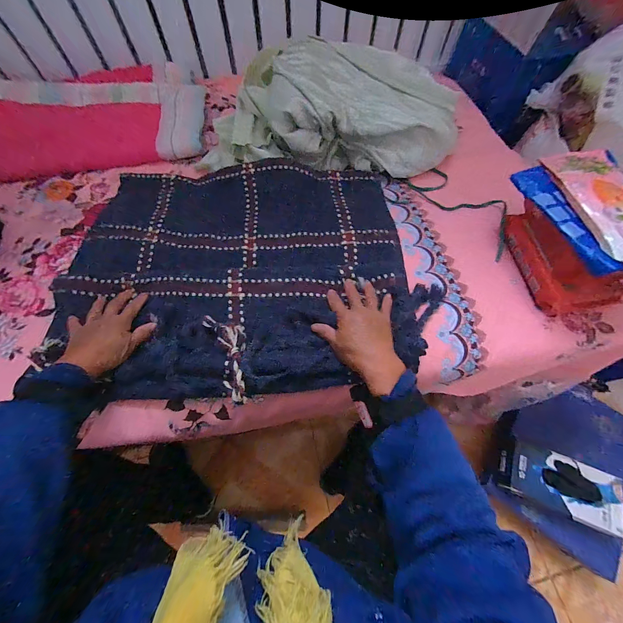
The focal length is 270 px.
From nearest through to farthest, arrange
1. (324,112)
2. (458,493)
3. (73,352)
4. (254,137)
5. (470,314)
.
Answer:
(458,493), (73,352), (470,314), (324,112), (254,137)

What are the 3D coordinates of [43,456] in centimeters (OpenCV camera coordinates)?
(-31.7, 17.2, 32.1)

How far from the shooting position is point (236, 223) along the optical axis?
527mm

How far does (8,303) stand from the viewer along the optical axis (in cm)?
46.4

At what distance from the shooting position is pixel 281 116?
524 mm

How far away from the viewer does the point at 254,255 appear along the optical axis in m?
0.496

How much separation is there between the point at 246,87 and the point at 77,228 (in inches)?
17.38

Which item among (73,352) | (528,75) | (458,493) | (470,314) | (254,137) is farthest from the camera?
(528,75)

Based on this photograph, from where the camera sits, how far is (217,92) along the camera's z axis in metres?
0.758

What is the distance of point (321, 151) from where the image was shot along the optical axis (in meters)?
0.587

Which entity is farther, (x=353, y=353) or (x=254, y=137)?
(x=254, y=137)

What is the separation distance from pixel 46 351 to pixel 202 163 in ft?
1.583

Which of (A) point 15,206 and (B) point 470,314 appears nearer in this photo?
(B) point 470,314

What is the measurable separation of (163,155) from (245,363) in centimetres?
54.5

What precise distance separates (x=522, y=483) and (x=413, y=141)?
79.9cm

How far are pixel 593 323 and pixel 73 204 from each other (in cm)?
100.1

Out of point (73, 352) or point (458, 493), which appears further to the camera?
point (73, 352)

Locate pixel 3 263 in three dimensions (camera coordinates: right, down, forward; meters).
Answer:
(-0.561, -0.087, 0.495)

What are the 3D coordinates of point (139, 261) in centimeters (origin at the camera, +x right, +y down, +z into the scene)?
(-30.9, -9.1, 48.9)

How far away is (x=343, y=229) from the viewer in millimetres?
519

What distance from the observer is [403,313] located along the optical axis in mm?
434

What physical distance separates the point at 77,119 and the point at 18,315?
0.540m

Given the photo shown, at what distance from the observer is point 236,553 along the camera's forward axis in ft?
0.701
